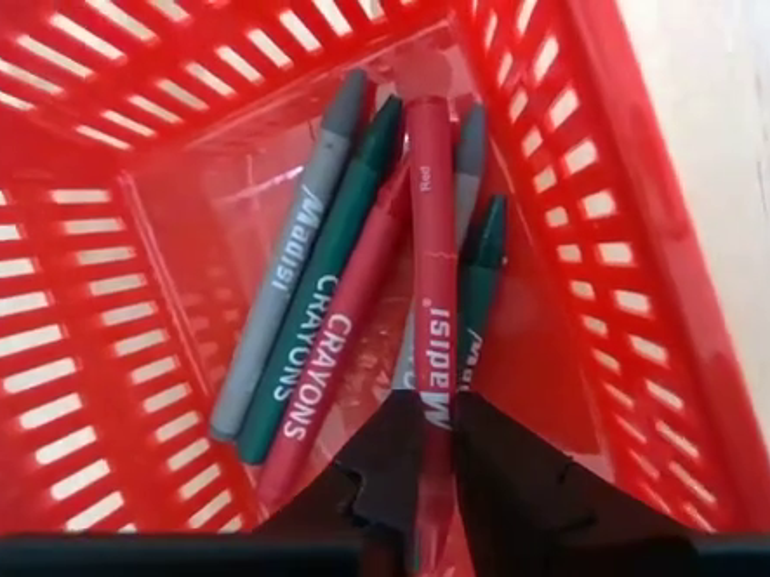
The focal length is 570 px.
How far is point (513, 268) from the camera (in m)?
0.121
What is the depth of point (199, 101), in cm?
12.0
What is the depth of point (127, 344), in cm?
12.6
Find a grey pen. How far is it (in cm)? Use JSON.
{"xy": [324, 171], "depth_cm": 12.1}
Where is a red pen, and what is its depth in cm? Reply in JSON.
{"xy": [374, 252], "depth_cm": 12.2}
